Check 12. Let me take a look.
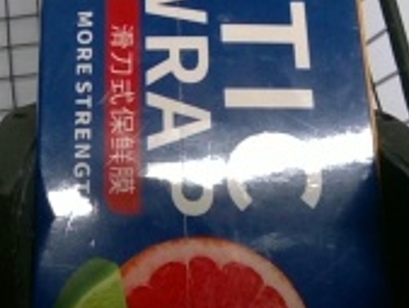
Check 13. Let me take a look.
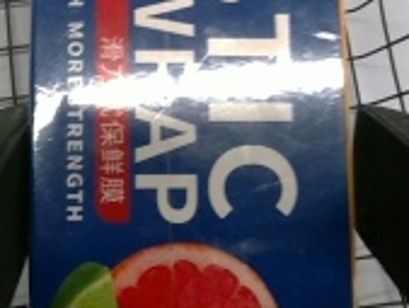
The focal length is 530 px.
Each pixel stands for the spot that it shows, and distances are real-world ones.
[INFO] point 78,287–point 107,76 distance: 0.03 m.
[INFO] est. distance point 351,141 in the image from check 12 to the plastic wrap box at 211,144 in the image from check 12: 0.02 m.
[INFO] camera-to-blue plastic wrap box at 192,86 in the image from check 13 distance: 0.08 m.
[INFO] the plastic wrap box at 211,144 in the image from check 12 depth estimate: 0.09 m.
